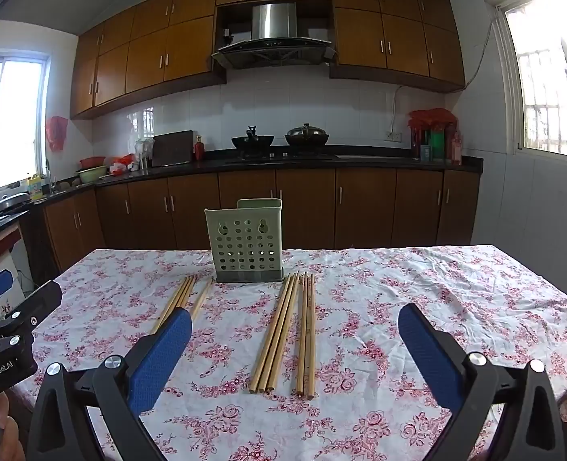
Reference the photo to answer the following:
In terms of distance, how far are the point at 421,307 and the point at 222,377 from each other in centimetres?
30.0

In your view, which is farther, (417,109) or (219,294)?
(417,109)

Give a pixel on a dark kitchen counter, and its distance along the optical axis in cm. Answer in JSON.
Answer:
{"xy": [296, 160], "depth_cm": 148.3}

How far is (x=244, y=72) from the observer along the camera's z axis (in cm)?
174.6

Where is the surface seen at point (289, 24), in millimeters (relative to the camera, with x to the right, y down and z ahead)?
(19, -1496, 1345)

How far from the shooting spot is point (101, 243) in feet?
5.385

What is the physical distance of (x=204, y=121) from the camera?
74.40 inches

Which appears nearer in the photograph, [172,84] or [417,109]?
[172,84]

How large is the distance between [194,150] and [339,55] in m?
1.350

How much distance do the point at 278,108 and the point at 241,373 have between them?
1961mm

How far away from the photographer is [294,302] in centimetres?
37.5

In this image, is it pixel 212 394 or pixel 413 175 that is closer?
pixel 212 394

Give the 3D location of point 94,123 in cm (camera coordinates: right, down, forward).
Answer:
(-202.4, -113.9, 190.2)

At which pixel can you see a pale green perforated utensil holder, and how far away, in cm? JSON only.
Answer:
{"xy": [248, 243], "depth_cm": 41.4}

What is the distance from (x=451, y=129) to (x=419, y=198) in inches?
29.44

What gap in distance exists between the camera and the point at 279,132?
6.225 ft

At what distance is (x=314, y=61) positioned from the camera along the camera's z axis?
64.16 inches

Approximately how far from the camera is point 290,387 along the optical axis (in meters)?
0.224

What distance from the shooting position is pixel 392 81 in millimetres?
1623
